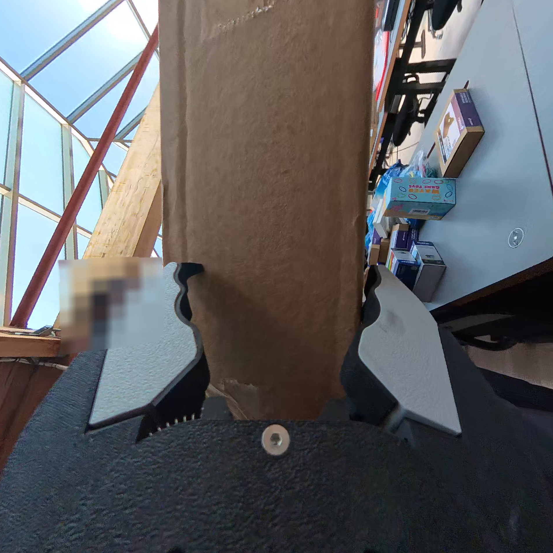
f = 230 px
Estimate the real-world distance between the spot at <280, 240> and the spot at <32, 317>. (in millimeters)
Roughly 3629 mm

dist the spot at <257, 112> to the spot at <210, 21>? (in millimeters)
Roughly 56 mm

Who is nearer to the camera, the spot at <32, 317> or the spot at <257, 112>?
The spot at <257, 112>

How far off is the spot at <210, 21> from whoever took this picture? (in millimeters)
Roughly 119 mm

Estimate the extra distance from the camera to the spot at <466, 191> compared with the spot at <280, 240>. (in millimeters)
Roughly 476 mm

